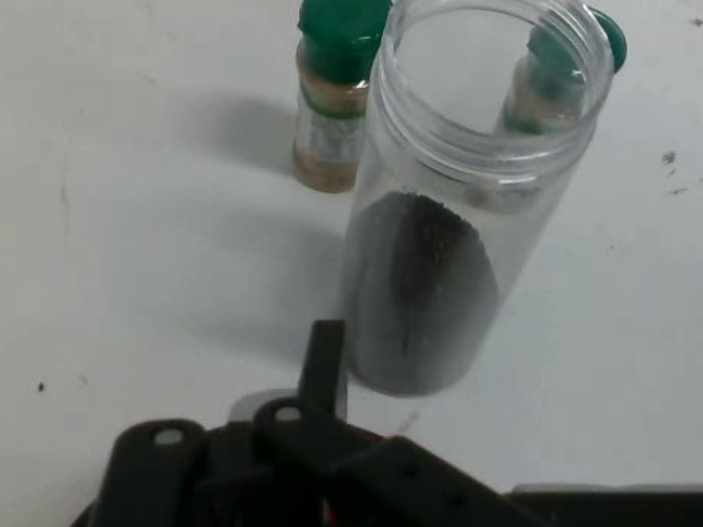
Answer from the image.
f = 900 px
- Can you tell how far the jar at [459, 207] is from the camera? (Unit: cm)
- 25.4 centimeters
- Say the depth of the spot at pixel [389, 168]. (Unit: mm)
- 255 millimeters
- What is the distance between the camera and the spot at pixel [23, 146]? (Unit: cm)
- 41.9 centimeters
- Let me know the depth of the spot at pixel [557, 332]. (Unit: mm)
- 395 millimeters
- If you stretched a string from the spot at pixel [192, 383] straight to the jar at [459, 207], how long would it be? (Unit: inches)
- 6.5 inches
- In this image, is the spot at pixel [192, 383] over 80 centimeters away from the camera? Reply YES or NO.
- NO
